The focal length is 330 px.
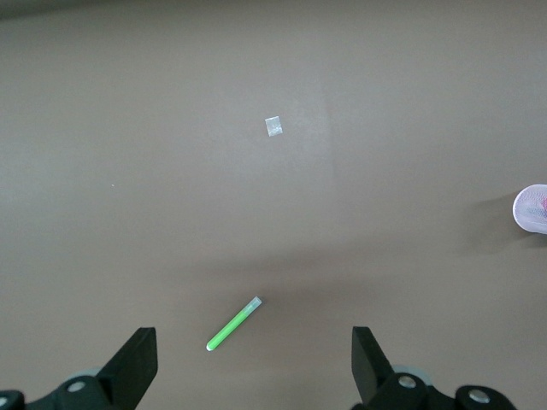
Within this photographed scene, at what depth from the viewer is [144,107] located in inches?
22.38

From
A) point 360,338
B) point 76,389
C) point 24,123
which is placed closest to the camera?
point 76,389

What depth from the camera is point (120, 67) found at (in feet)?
1.852

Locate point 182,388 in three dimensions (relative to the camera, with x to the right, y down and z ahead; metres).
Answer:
(-0.174, 0.334, 0.611)

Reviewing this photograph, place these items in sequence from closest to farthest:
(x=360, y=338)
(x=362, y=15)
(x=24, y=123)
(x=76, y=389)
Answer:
1. (x=76, y=389)
2. (x=360, y=338)
3. (x=362, y=15)
4. (x=24, y=123)

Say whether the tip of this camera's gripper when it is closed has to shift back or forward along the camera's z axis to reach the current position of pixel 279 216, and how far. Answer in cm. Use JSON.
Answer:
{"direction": "forward", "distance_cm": 41.0}

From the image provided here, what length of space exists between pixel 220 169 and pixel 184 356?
34.9cm

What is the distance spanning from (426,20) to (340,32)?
140mm

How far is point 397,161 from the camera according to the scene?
0.556 m

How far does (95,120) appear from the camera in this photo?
57.5 centimetres

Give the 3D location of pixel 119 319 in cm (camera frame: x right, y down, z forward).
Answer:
(-28.9, 20.5, 60.5)

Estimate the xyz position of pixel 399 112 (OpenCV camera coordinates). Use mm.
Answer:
(205, -160, 549)

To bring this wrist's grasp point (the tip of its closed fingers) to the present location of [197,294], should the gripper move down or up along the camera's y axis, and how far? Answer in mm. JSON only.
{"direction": "down", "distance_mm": 91}

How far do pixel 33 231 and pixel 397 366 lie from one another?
697 mm

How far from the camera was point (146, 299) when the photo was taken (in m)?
0.599

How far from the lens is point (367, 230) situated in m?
0.569

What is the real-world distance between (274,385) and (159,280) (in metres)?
0.284

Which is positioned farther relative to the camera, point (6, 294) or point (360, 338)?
point (6, 294)

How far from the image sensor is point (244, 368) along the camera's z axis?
0.601m

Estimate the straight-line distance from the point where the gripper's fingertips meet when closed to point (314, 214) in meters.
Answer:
0.417

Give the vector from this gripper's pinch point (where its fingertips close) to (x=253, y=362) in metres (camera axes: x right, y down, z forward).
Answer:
(-0.031, 0.218, 0.435)

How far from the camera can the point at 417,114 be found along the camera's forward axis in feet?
1.796

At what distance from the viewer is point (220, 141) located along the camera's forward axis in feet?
1.861

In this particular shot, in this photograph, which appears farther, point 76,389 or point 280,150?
point 280,150

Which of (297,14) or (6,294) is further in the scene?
(6,294)

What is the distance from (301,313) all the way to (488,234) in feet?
1.142

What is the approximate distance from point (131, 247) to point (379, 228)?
0.438 m
